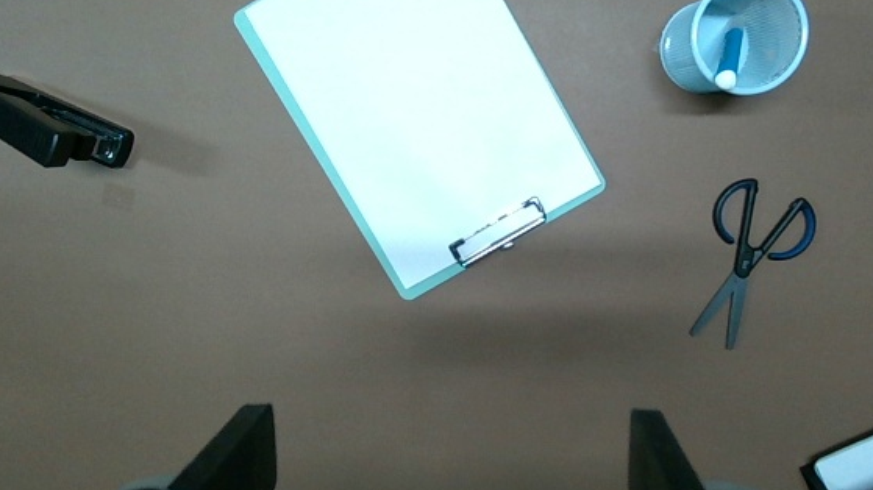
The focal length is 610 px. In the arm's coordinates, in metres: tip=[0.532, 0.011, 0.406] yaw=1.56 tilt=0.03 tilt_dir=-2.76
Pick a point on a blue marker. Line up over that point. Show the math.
Blue marker: pixel (728, 69)
Where the gripper would land: (486, 228)
Offset right in the image ≈ 0.185 m
Offset up in the image ≈ 0.131 m
Image right, in the arm's axes = (cos(yaw), sin(yaw)) = (cos(1.56), sin(1.56)) = (0.011, 1.000)
Image up, in the arm's axes = (-sin(yaw), cos(yaw)) = (-1.000, 0.011)
Move = offset right × image right + offset up × image up = 0.185 × (0.011, 1.000) + 0.131 × (-1.000, 0.011) = (-0.129, 0.186) m
Goal = tip + move = (0.532, 0.011) + (-0.129, 0.186) = (0.403, 0.197) m
Length of the move = √((-0.129)² + 0.186²) = 0.226 m
Lined up to begin with (within 0.02 m)? 0.226 ≥ 0.02, so no
